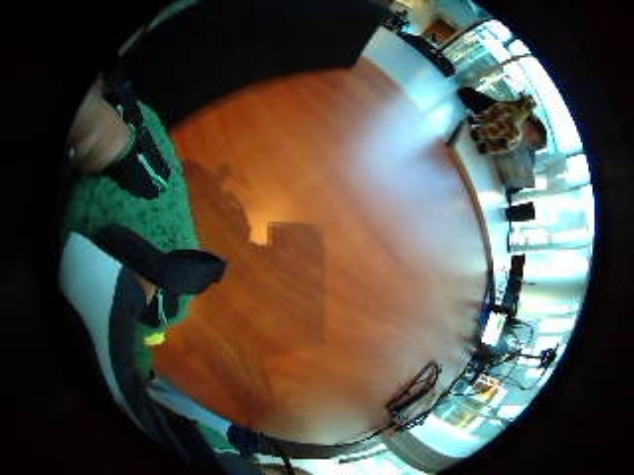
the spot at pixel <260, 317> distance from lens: 0.115m
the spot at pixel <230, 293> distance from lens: 0.109m
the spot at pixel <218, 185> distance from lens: 0.112m
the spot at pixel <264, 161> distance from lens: 0.125m
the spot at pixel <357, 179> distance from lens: 0.152m
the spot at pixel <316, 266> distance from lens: 0.134m
